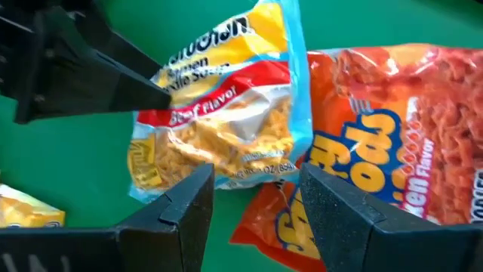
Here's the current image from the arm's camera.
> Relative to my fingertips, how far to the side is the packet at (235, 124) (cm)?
Left by 1.2cm
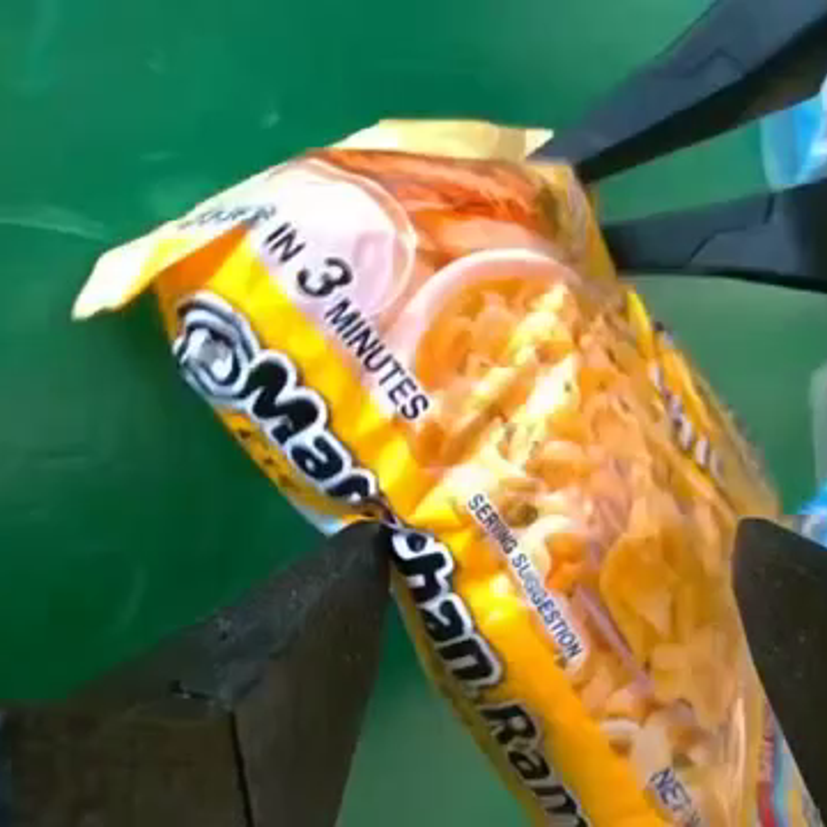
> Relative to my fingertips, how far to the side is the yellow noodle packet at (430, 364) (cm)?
Left by 1.9cm
